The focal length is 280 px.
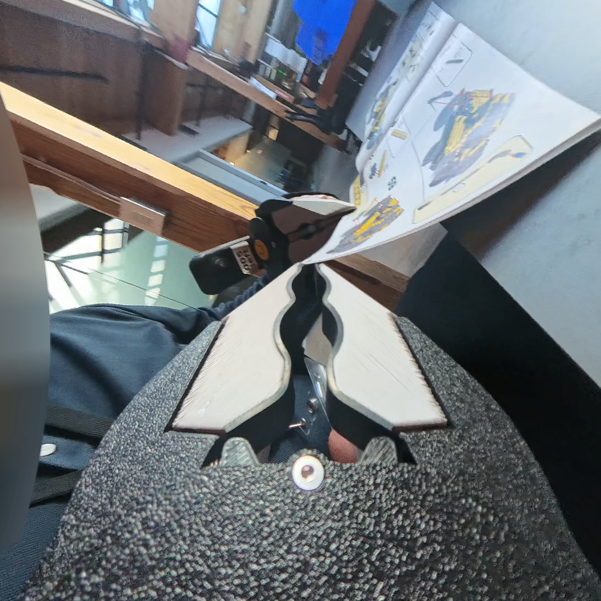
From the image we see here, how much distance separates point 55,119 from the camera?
31.55 inches

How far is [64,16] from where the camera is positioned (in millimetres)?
2721

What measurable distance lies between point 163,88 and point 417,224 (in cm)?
618.4

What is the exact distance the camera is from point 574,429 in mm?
81

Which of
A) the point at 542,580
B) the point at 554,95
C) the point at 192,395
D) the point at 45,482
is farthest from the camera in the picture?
the point at 45,482

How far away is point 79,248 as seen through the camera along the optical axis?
2858 mm

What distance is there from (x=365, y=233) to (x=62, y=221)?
3.56 m

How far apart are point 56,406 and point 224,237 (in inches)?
28.32

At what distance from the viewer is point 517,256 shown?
0.09 m

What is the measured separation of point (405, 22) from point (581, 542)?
0.58 meters

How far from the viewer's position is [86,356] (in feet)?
0.95

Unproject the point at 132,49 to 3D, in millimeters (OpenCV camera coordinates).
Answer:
(-2418, -3655, 4052)

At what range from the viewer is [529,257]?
86 mm

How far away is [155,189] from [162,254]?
281.4 centimetres

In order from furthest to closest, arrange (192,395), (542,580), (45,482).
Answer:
(45,482) > (192,395) > (542,580)

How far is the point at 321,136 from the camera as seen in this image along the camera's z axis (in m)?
4.60

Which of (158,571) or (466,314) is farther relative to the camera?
(466,314)

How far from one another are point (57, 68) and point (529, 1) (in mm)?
4783

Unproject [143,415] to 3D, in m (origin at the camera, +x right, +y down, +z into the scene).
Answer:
(-0.037, 0.027, 0.068)

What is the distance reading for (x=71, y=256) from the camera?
2809mm

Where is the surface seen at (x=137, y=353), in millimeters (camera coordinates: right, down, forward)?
(-183, 59, 324)

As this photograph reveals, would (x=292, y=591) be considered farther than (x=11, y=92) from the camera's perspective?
No
